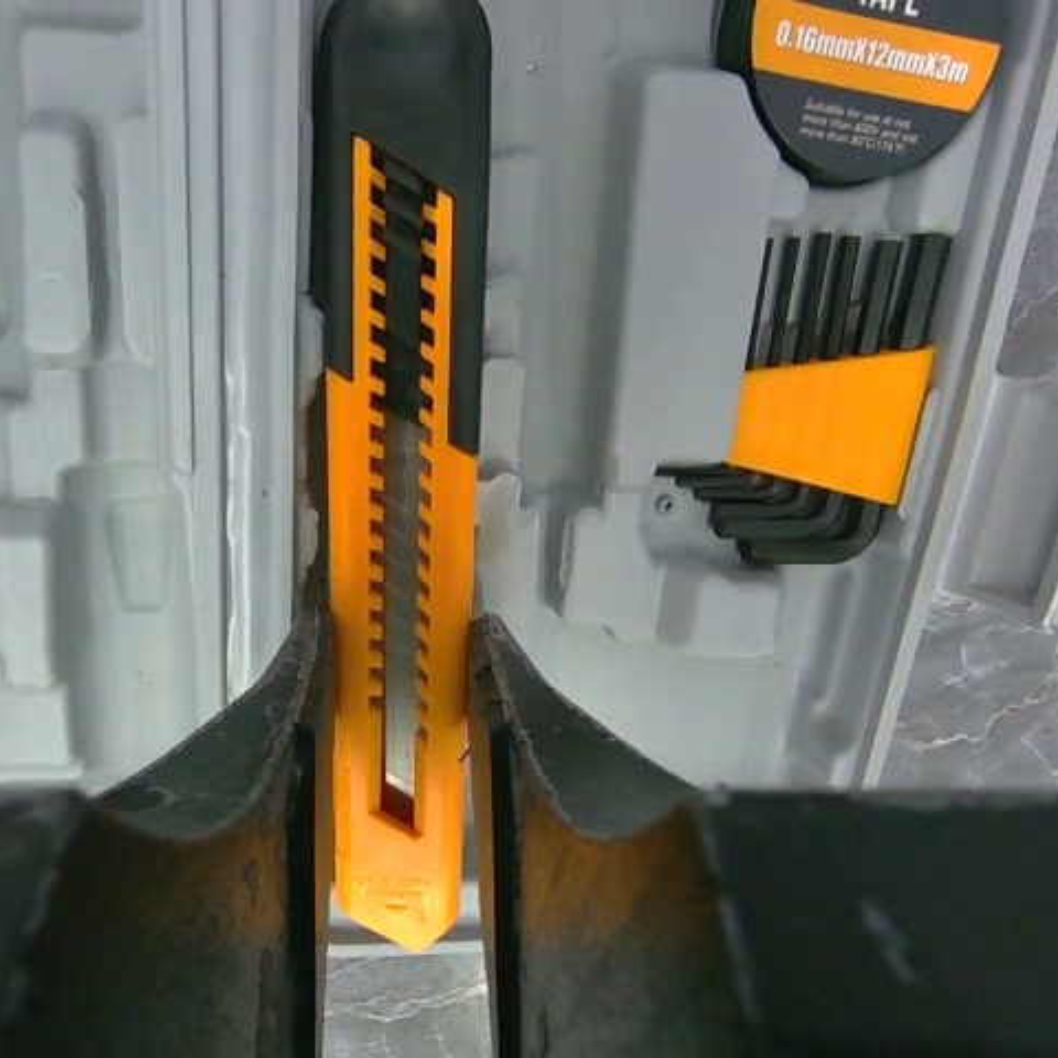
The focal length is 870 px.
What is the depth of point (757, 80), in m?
0.136
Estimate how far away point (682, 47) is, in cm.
14.2
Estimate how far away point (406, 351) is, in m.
0.133
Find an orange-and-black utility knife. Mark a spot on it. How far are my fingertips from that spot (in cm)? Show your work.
Where the fingertips would meet: at (405, 634), depth ≈ 14.9 cm
Orange-and-black utility knife: at (404, 65), depth ≈ 12.3 cm
Ahead = object depth − fingertip depth = 12.3 − 14.9 = -2.6 cm
Right of the fingertips ≈ 0.0 cm
Down from the fingertips ≈ -8.4 cm
Total distance = √(ahead² + right² + down²) = √((-2.6)² + 0.0² + (-8.4)²) = 8.8 cm
